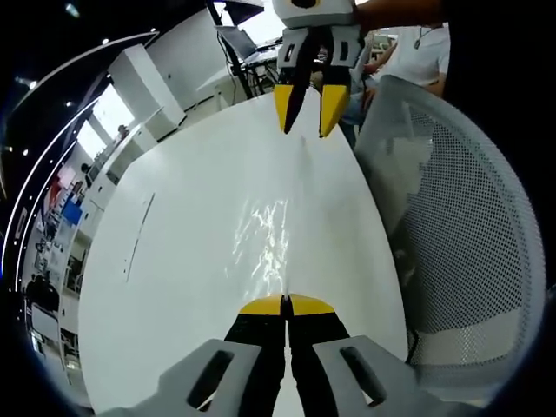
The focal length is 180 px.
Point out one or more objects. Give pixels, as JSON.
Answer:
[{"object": "clear plastic zip bag", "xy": [265, 239]}, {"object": "white mesh chair", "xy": [452, 226]}]

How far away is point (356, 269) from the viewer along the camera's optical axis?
8.55 inches

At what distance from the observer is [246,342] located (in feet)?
0.202

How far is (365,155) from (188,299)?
41.2cm

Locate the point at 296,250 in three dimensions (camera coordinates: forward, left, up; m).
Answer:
(0.259, -0.020, -0.059)

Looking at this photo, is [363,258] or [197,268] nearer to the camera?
[363,258]

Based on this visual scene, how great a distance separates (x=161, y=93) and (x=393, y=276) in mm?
4710

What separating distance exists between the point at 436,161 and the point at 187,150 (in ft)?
2.308

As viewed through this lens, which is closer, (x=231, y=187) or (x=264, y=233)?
(x=264, y=233)

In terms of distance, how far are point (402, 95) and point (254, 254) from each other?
33.8 cm

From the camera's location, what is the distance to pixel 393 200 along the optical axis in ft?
0.817

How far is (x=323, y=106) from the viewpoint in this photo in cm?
13.8

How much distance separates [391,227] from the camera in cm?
24.9

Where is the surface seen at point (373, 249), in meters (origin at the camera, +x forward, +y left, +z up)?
(0.224, -0.123, -0.055)

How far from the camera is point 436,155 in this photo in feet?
0.534

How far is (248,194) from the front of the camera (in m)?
0.353

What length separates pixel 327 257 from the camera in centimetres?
23.9

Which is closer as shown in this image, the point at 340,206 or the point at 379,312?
the point at 379,312
